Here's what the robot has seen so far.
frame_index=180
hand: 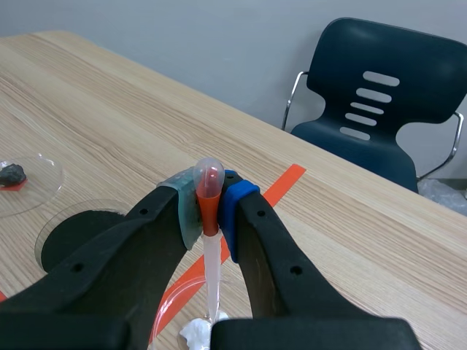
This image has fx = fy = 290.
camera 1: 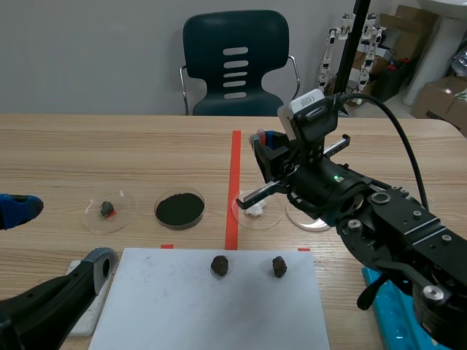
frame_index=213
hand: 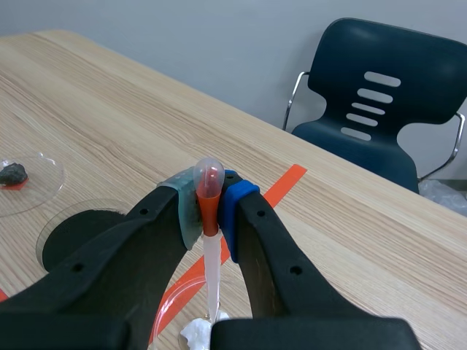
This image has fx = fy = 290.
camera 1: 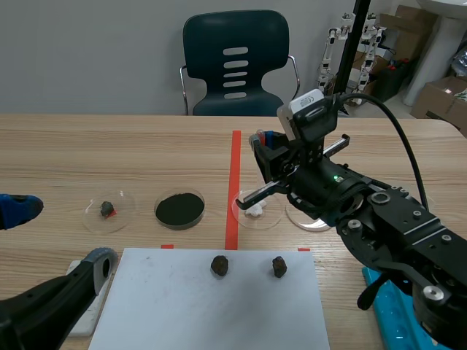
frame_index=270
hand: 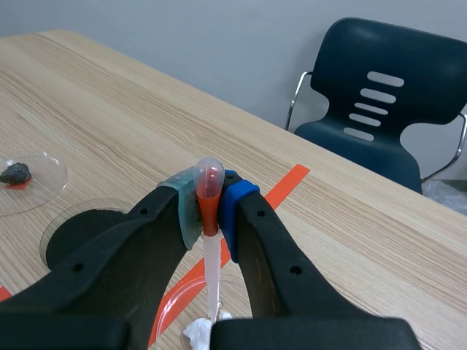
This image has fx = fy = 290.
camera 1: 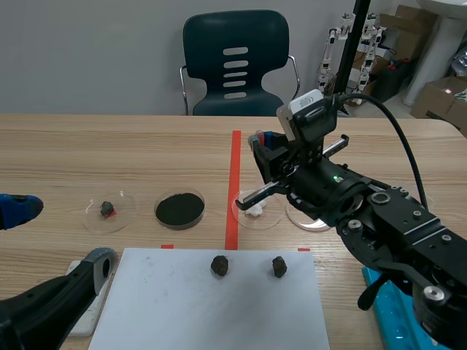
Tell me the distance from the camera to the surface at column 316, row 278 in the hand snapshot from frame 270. 0.063 metres, roughly.
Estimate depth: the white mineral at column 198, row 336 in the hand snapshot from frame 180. Approximately 0.207 metres.
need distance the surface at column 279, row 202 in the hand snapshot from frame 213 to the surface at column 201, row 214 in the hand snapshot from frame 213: Best guess: 0.231 metres.
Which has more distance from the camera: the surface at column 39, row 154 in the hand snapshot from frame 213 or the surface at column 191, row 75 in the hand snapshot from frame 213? Farther: the surface at column 191, row 75 in the hand snapshot from frame 213
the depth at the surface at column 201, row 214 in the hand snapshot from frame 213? Its depth is about 0.115 metres.
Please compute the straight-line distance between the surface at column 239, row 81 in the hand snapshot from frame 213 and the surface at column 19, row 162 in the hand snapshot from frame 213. Approximately 0.805 metres.
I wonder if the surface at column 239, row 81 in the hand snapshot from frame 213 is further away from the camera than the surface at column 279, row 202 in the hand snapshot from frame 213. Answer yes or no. yes
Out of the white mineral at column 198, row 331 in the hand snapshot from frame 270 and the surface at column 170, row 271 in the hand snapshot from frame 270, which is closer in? The surface at column 170, row 271 in the hand snapshot from frame 270 is the nearer one.
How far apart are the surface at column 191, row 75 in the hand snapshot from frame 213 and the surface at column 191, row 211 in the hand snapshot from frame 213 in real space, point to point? Estimated: 0.994 metres.
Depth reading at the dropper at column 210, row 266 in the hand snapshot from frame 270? The depth is 0.128 metres.
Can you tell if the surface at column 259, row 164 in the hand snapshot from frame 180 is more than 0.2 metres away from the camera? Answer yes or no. yes
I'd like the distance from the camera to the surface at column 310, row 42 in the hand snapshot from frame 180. Looks like 0.914 metres.
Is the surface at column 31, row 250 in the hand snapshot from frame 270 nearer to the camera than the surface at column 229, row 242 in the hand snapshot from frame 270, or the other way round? The surface at column 229, row 242 in the hand snapshot from frame 270 is in front.
